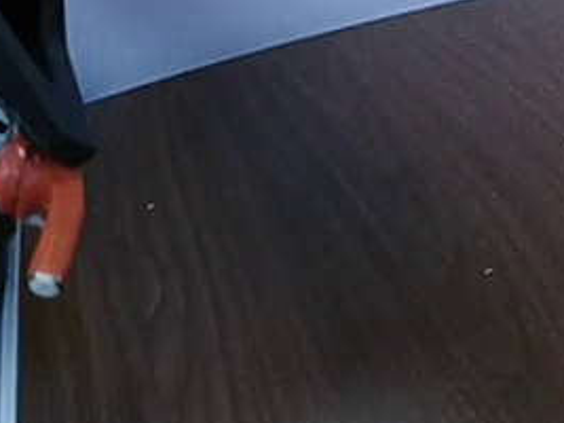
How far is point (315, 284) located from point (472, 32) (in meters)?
0.354

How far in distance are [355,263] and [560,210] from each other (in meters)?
0.142

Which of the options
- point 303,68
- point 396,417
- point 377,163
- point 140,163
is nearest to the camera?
point 396,417

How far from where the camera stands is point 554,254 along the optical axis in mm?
418

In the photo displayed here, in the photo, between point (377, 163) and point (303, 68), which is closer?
point (377, 163)

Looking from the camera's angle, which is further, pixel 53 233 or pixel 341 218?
pixel 341 218

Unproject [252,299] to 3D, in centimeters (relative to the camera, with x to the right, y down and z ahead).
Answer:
(-1.8, 5.2, 42.7)

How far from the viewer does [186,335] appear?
414 mm

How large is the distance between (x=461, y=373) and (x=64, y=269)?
29.4cm

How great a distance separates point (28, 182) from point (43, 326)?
348 mm

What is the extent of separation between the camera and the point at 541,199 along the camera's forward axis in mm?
460

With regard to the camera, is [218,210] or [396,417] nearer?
[396,417]

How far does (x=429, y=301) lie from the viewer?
0.406m

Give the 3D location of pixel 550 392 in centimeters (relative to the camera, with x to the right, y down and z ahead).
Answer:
(13.9, 8.9, 34.3)

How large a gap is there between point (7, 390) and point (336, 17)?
53.1 centimetres

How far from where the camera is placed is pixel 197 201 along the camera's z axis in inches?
20.22

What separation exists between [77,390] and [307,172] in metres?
0.230

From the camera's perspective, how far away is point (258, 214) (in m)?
0.491

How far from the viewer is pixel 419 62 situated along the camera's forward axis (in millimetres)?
627

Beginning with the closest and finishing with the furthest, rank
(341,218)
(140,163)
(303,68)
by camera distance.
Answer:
(341,218) < (140,163) < (303,68)

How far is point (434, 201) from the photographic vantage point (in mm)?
475

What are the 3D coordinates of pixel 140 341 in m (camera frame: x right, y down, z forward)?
(-0.084, 0.077, 0.415)

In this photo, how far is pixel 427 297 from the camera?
408 mm
